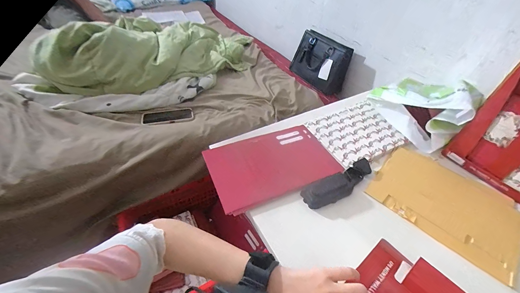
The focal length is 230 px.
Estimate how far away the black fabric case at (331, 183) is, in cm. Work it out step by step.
Opposite edges: (304, 202), (371, 168)
Real span ≈ 16.0 cm
Apparent span = √((371 - 304)² + (202 - 168)²) = 75 px
Distance from the camera = focal length · real span / apparent span = 230 · 16.0 / 75 = 49.1 cm
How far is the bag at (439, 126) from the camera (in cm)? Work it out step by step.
Opposite edges: (367, 96), (484, 96)
Real span ≈ 32.0 cm
Apparent span = 484 - 367 = 117 px
Distance from the camera = focal length · real span / apparent span = 230 · 32.0 / 117 = 62.9 cm
